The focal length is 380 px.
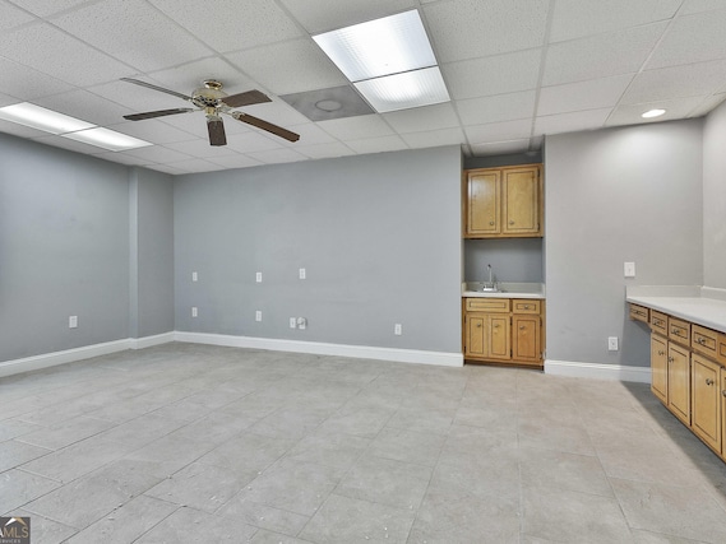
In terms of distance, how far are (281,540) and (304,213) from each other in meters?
4.14

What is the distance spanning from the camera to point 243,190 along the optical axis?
558 centimetres

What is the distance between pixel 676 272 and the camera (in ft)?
12.3

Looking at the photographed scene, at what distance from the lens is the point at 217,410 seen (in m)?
3.09

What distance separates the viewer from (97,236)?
198 inches

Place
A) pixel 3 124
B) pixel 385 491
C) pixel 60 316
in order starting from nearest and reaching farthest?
pixel 385 491 < pixel 3 124 < pixel 60 316

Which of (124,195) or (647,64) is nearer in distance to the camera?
(647,64)

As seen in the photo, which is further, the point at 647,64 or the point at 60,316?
the point at 60,316

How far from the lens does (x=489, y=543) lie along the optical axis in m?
1.62

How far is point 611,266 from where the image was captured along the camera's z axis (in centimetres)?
396

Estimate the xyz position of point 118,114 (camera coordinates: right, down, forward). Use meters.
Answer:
(-2.24, -1.44, 3.45)

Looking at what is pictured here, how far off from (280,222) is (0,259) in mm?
3078

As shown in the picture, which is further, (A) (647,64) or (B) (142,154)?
(B) (142,154)

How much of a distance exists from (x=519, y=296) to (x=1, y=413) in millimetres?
4918

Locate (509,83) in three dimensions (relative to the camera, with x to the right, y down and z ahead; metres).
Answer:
(1.12, -1.44, 2.93)

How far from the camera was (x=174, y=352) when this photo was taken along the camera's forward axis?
203 inches

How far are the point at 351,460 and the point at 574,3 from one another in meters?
2.83

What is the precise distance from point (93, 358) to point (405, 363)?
3931mm

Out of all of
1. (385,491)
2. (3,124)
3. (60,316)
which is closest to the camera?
(385,491)

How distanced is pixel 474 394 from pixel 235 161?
4.16 meters

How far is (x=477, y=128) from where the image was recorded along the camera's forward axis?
3.91 meters

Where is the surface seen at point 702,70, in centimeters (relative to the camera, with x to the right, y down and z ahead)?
(238, -142, 272)

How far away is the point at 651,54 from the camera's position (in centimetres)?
251
